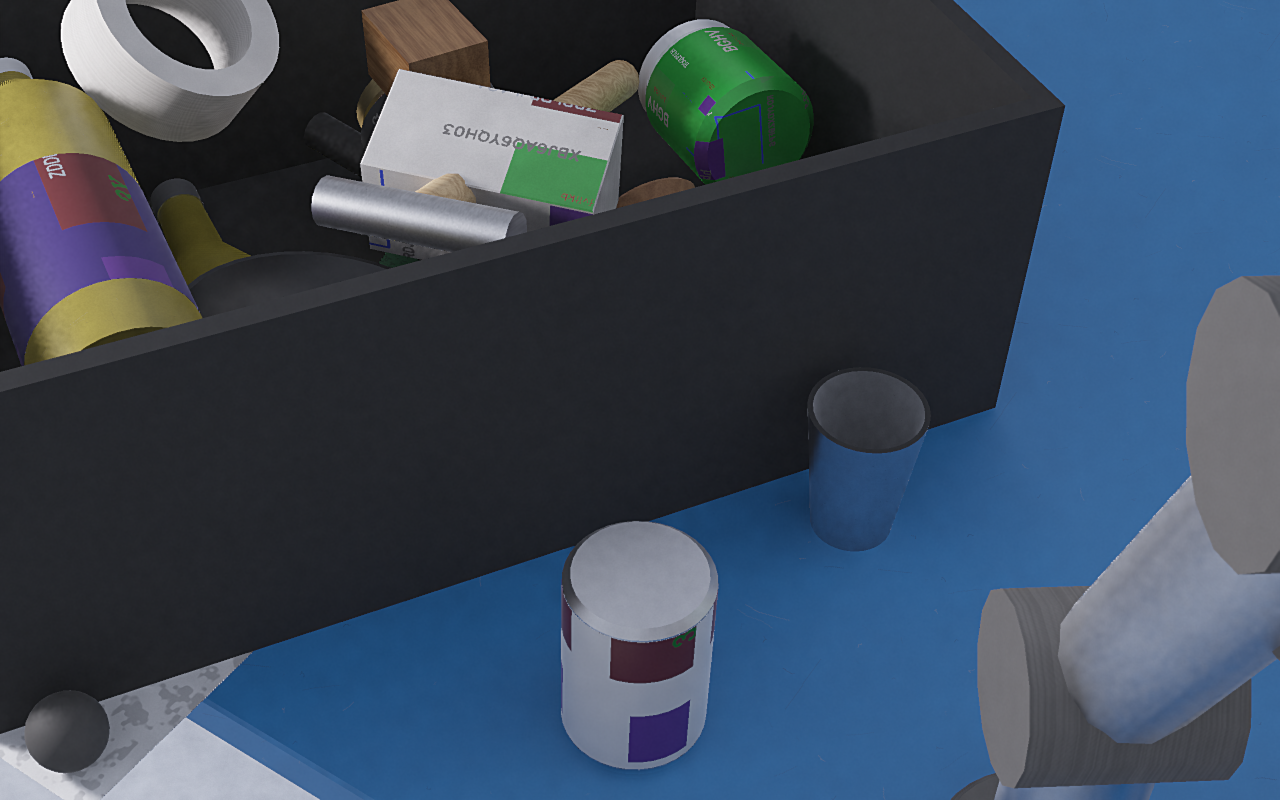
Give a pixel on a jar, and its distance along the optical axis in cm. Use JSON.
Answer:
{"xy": [723, 102], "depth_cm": 110.4}

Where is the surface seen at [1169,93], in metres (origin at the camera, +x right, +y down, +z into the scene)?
(0.390, -0.225, 1.371)

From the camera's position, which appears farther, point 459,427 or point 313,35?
point 313,35

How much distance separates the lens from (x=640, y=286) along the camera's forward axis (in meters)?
0.921

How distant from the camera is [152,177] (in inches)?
48.16

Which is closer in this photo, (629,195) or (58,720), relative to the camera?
(58,720)

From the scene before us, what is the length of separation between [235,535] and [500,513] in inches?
5.73

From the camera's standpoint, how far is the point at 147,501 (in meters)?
0.871

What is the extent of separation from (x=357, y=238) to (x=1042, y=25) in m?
0.569

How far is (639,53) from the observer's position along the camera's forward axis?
133.4 centimetres

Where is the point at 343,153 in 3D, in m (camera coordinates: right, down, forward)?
(-0.191, -0.159, 1.199)

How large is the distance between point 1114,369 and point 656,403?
331mm

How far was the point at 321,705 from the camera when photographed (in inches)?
37.41

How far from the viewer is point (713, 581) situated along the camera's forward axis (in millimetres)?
876

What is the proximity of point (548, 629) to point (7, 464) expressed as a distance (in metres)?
0.301

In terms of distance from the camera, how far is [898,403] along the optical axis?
40.06 inches

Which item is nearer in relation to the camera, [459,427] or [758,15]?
[459,427]

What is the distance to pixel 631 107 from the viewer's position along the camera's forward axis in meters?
1.329
